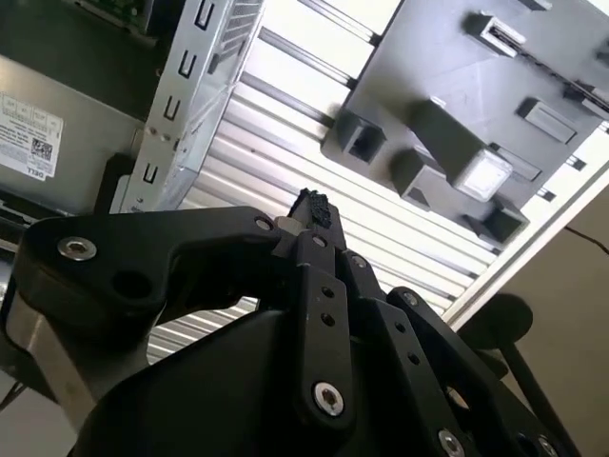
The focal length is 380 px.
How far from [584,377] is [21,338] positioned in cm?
233.7

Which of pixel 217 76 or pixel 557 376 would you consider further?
pixel 557 376

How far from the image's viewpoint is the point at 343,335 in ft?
0.263

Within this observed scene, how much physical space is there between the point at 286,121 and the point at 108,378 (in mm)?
314

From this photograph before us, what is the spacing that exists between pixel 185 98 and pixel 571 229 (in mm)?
1555

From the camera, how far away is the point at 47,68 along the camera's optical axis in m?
0.192

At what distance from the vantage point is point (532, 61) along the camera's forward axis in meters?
0.313

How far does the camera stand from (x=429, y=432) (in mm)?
64

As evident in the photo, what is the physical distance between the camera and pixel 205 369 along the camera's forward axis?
0.065 meters

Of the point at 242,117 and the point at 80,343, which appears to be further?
the point at 242,117

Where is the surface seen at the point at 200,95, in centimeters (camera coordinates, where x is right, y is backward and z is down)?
(-5.1, -18.7, -6.6)

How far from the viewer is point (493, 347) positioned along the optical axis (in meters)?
1.635

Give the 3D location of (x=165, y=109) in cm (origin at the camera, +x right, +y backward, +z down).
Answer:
(-6.6, -17.8, -5.6)

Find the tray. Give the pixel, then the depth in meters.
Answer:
(400, 67), 0.320 meters

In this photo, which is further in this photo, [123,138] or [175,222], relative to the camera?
[123,138]

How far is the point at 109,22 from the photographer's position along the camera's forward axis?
302mm

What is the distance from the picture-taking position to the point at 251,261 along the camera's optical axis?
0.107 meters

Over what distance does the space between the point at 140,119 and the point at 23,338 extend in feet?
0.493
